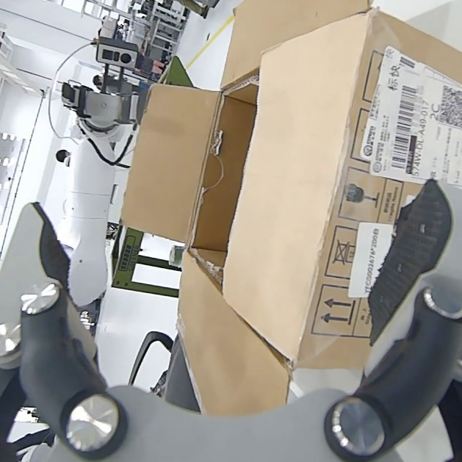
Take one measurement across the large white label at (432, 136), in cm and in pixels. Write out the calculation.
True size ≈ 7.7 cm
Edges: (421, 183), (447, 77)
Size in pixels = sqrt((447 - 421)^2 + (183 - 77)^2) = 109 px
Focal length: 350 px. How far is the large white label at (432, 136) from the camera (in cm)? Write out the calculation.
Distance from the camera = focal length * true size / size in pixels = 350 * 7.7 / 109 = 24.7 cm
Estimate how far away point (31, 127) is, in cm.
663.9
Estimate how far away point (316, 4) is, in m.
0.275
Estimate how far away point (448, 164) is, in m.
0.244
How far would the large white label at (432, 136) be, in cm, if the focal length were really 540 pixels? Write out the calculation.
Distance from the camera = focal length * true size / size in pixels = 540 * 7.7 / 109 = 38.1 cm
